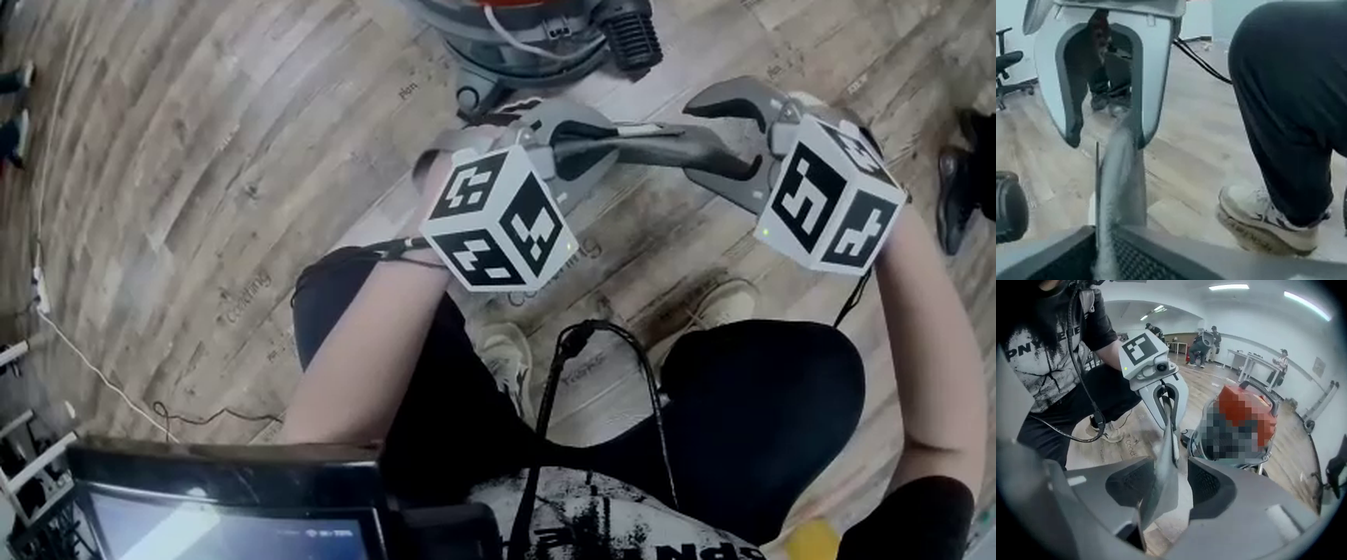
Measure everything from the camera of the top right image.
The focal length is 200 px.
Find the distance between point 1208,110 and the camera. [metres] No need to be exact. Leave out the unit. 1.19
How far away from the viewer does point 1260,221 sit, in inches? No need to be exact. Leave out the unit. 21
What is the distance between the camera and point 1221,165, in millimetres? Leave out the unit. 786
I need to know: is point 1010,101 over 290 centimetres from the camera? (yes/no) No
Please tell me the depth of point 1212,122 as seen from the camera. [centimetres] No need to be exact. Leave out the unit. 107
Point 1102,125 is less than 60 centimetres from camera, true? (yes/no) No
